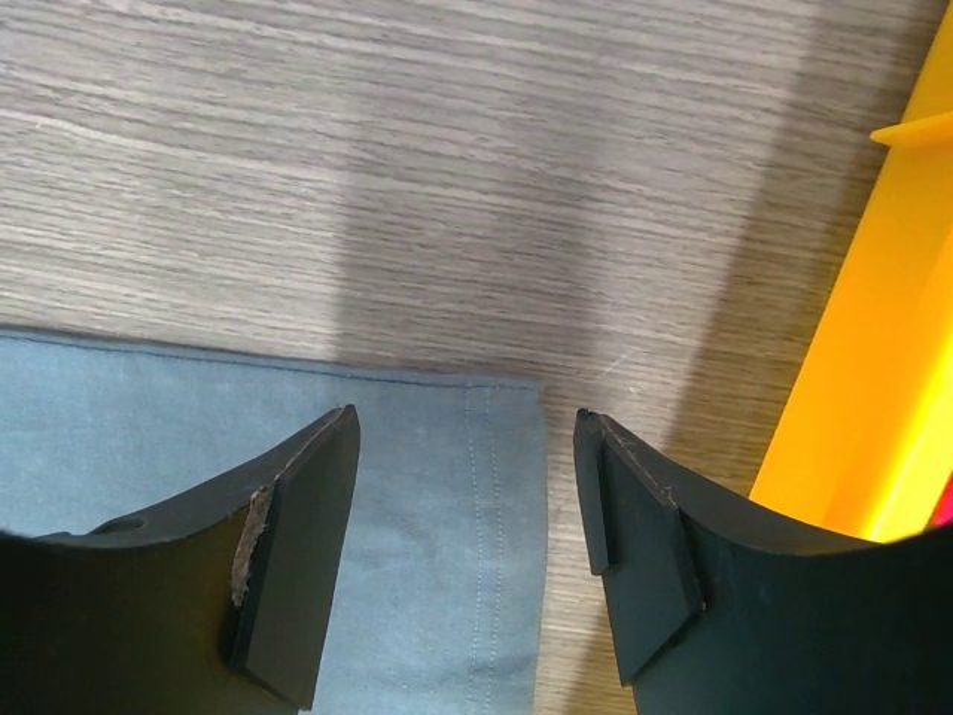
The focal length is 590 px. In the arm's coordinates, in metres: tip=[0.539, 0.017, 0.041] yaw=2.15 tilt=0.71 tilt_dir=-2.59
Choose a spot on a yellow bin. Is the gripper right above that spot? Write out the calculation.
Yellow bin: at (858, 461)
Spot straight below the gripper: (467, 407)
Gap right in the image ≈ 0.080 m
Gap up in the image ≈ 0.002 m
Image right, in the arm's axes = (cos(yaw), sin(yaw)) = (cos(2.15), sin(2.15)) = (-0.547, 0.837)
Image up, in the arm's axes = (-sin(yaw), cos(yaw)) = (-0.837, -0.547)
Move = gap right × image right + gap up × image up = 0.080 × (-0.547, 0.837) + 0.002 × (-0.837, -0.547) = (-0.045, 0.066) m
Goal = tip + move = (0.539, 0.017) + (-0.045, 0.066) = (0.494, 0.083) m
Distance to move = √((-0.045)² + 0.066²) = 0.080 m
Lined up (within 0.02 m)? 0.080 ≥ 0.02, so no
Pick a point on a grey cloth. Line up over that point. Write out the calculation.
Grey cloth: at (110, 425)
Spot straight below the gripper: (467, 407)
Gap right in the image ≈ -0.105 m
Gap up in the image ≈ -0.005 m
Image right, in the arm's axes = (cos(yaw), sin(yaw)) = (cos(2.15), sin(2.15)) = (-0.547, 0.837)
Image up, in the arm's axes = (-sin(yaw), cos(yaw)) = (-0.837, -0.547)
Move = gap right × image right + gap up × image up = -0.105 × (-0.547, 0.837) + (-0.005) × (-0.837, -0.547) = (0.062, -0.085) m
Goal = tip + move = (0.539, 0.017) + (0.062, -0.085) = (0.601, -0.068) m
Distance to move = √(0.062² + (-0.085)²) = 0.105 m
Already lined up (within 0.02 m)? 0.105 ≥ 0.02, so no
